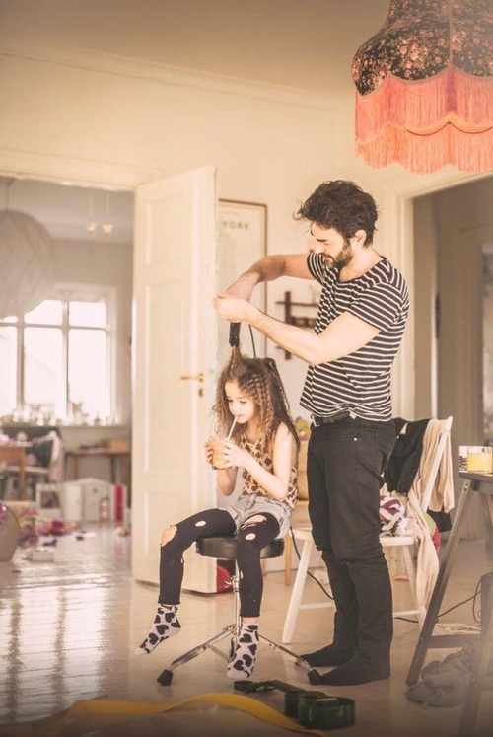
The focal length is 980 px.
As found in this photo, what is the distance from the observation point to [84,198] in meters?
9.21

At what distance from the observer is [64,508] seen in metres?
9.05

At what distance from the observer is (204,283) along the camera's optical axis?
16.6 ft

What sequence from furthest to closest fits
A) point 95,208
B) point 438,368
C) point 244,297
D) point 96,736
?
point 95,208
point 438,368
point 244,297
point 96,736

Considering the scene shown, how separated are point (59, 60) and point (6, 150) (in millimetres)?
595

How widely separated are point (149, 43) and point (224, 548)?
3.21 m

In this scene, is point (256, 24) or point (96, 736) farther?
point (256, 24)

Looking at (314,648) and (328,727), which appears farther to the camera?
(314,648)

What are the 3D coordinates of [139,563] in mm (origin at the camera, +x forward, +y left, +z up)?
(5371, 585, -1068)

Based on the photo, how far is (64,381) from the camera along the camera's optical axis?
10742 mm

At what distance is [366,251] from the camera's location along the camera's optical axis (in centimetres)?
317

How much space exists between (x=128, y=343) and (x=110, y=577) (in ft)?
18.3

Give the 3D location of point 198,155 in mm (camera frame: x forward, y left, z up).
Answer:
(5816, 283, 1261)

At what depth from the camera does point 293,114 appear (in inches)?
241

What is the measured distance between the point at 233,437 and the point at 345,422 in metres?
0.53

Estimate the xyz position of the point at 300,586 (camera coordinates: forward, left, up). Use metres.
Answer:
(3.84, -0.21, -0.85)

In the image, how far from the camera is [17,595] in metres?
5.00

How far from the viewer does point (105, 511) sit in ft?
29.7

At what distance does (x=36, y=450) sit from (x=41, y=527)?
6.63 ft

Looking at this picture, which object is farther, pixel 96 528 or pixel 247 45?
pixel 96 528

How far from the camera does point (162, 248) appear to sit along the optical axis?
5363mm

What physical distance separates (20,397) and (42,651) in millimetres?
7034

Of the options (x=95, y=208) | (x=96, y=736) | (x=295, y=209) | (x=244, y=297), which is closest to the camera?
(x=96, y=736)
